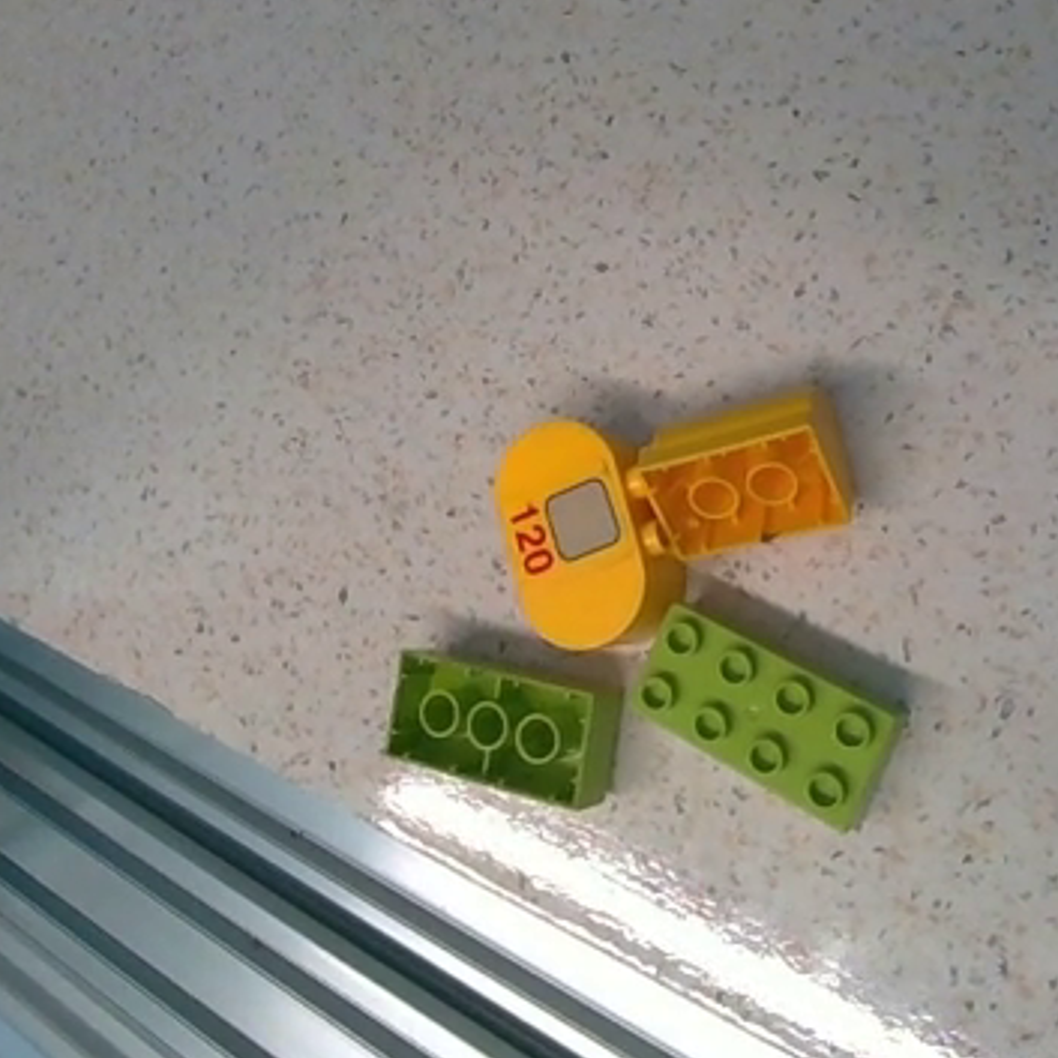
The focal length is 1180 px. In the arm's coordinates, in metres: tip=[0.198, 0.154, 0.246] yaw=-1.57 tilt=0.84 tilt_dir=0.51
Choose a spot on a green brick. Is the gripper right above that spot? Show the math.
Green brick: at (771, 717)
Where the gripper would land: (954, 701)
Offset right in the picture ≈ -0.041 m
Offset up in the picture ≈ -0.003 m
Picture right, in the arm's axes = (cos(yaw), sin(yaw)) = (cos(-1.57), sin(-1.57)) = (0.001, -1.000)
Picture up, in the arm's axes = (-sin(yaw), cos(yaw)) = (1.000, 0.001)
Move = offset right × picture right + offset up × picture up = -0.041 × (0.001, -1.000) + (-0.003) × (1.000, 0.001) = (-0.003, 0.041) m
Goal = tip + move = (0.198, 0.154) + (-0.003, 0.041) = (0.195, 0.195) m
Distance to move = √((-0.003)² + 0.041²) = 0.041 m
Lined up (within 0.02 m)? 0.041 ≥ 0.02, so no
